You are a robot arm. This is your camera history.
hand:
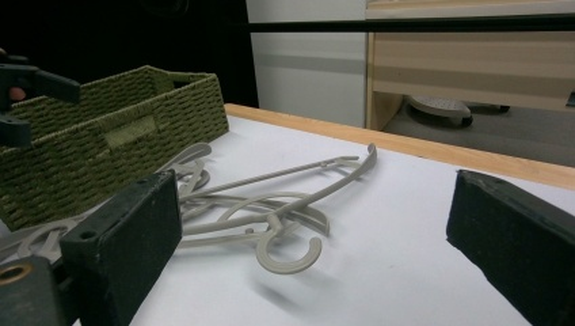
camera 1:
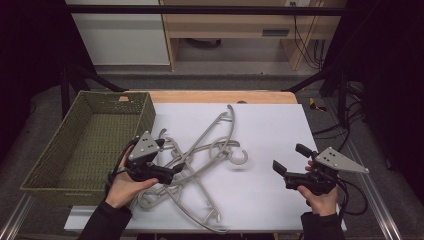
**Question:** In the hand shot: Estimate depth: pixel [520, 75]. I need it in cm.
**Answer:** About 116.9 cm.

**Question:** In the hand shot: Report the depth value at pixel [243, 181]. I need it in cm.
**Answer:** About 44.1 cm.

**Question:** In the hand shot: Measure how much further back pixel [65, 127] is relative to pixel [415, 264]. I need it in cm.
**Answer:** About 30.3 cm.

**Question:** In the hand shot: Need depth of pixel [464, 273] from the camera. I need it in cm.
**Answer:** About 28.3 cm.

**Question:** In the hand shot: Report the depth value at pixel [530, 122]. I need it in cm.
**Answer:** About 168.6 cm.

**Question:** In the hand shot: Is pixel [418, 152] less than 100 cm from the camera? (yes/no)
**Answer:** Yes.

